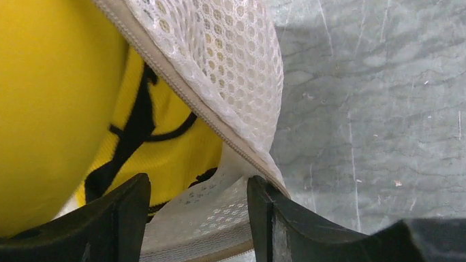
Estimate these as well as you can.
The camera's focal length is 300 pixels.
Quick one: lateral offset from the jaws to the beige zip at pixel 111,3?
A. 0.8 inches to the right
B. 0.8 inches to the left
B. 0.8 inches to the left
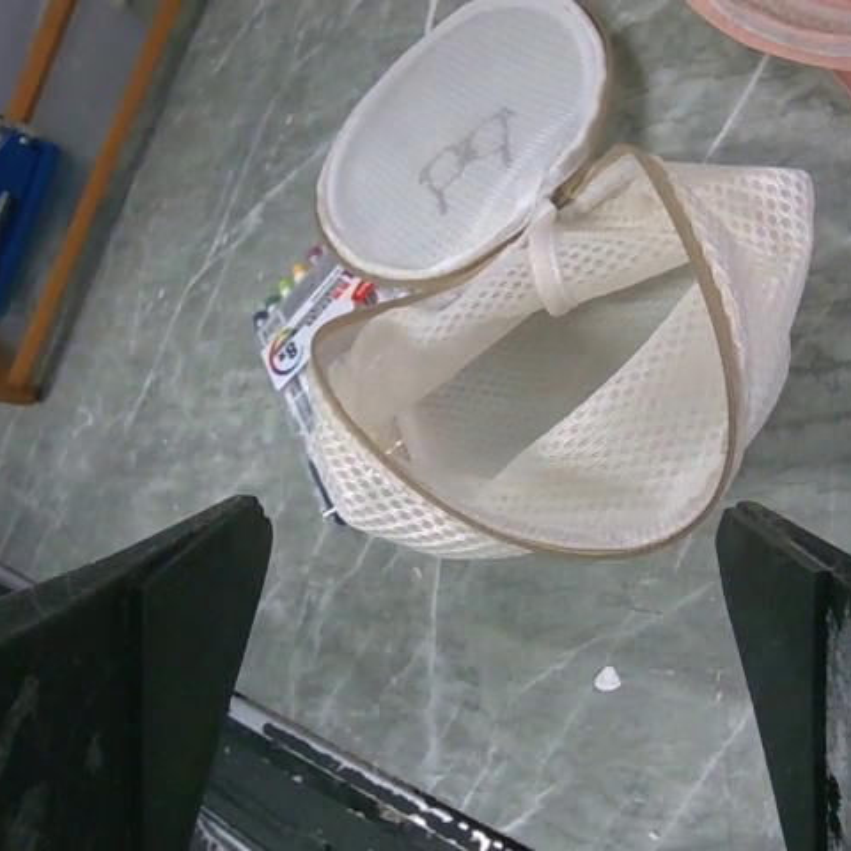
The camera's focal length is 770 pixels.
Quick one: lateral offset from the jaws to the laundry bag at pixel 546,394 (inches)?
0.6 inches to the right
